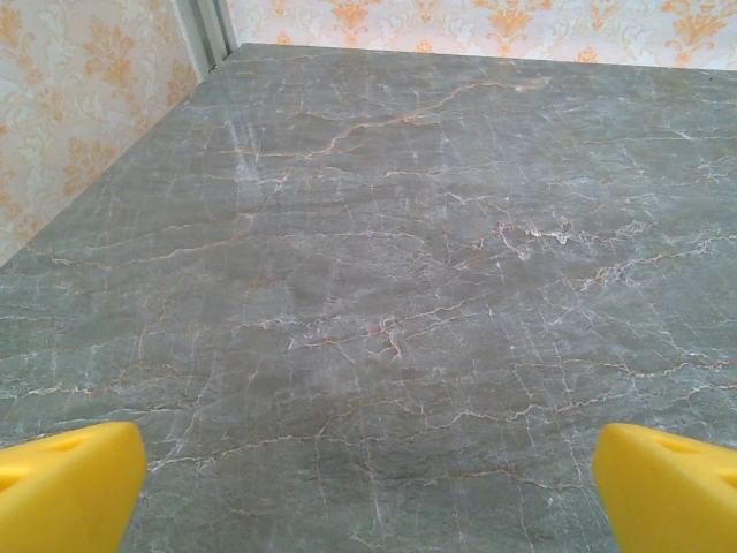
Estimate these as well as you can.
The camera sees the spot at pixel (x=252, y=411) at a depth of 0.186 m.
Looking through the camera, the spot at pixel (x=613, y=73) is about 0.356 m away.
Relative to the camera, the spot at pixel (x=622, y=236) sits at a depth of 0.238 m.
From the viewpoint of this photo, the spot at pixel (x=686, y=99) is 0.323 m away.
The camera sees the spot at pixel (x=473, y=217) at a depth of 0.255 m.
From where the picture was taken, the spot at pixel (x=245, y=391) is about 0.193 m away.
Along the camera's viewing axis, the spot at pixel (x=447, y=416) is 0.179 m out.
